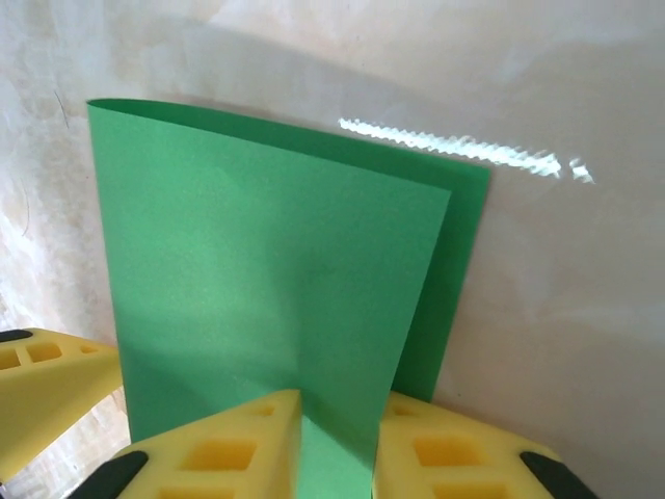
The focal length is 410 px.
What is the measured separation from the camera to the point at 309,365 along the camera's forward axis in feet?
0.281

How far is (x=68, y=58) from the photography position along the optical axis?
0.434 feet

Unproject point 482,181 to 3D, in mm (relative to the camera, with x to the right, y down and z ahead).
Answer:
(25, -12, 67)

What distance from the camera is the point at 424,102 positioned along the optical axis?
0.229 feet

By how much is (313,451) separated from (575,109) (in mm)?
85

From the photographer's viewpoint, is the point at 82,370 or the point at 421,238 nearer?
the point at 421,238

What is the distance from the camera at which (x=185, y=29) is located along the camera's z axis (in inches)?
3.87

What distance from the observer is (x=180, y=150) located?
0.082m

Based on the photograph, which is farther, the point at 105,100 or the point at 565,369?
the point at 105,100

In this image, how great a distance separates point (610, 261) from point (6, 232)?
261 mm

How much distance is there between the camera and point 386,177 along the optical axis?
0.217 feet

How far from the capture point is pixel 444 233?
73 mm

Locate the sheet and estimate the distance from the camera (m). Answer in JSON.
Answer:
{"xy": [270, 270], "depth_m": 0.083}

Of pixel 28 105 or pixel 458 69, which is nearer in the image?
pixel 458 69

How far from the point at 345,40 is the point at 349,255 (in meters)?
0.040

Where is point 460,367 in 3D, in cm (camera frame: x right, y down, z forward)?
(2.5, 2.2, 7.9)

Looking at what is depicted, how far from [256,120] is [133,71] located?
0.163ft

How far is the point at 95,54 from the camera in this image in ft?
0.403
